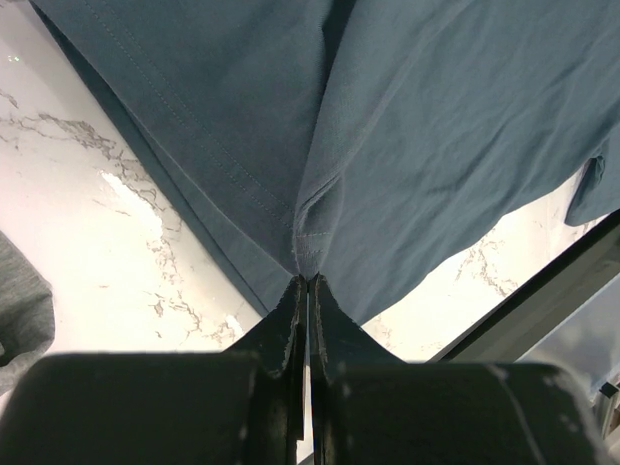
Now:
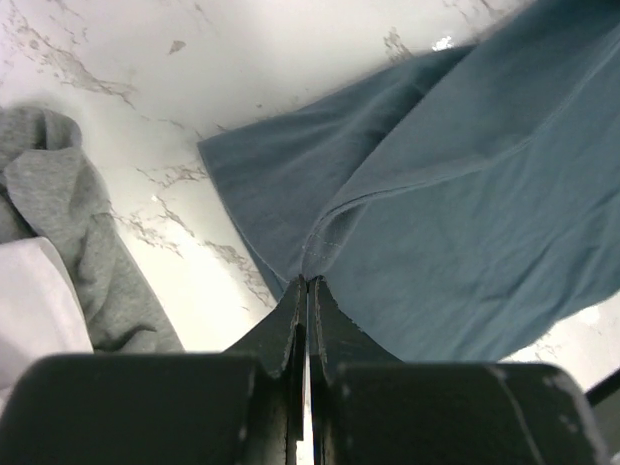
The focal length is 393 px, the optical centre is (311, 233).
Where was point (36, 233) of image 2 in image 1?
out of view
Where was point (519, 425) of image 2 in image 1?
on the gripper
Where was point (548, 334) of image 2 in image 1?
[493, 229]
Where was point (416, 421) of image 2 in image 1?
on the gripper
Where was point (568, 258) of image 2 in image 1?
[520, 144]
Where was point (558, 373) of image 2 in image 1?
on the gripper
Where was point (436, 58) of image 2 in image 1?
out of view
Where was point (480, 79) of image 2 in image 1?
out of view
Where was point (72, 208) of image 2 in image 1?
out of view
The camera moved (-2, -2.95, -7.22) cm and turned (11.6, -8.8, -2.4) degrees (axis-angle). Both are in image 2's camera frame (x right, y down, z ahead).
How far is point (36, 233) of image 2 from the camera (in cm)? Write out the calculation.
Same point in image 1: out of view, so can't triangulate
Depth ≈ 22.3 cm
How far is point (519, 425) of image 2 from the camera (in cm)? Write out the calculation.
Same point in image 1: it moves with the camera, so can't triangulate
Depth ≈ 3.0 cm
